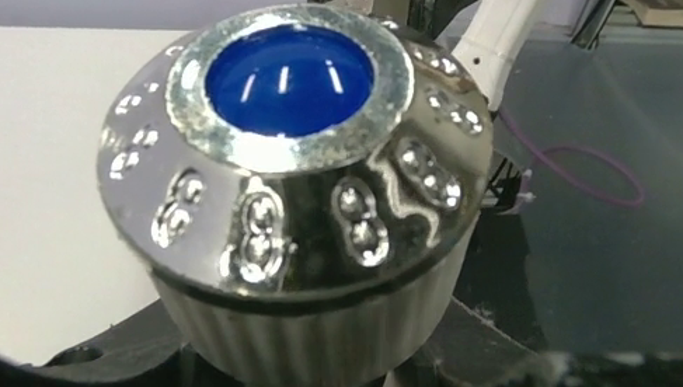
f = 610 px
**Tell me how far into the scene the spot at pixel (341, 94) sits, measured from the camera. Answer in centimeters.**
Approximately 6.2 centimeters

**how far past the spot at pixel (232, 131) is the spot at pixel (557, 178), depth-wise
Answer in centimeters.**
Approximately 67.3 centimeters

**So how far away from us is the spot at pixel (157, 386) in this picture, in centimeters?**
Approximately 6.1 centimeters

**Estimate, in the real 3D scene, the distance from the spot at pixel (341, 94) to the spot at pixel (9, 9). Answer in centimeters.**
Approximately 95.7 centimeters

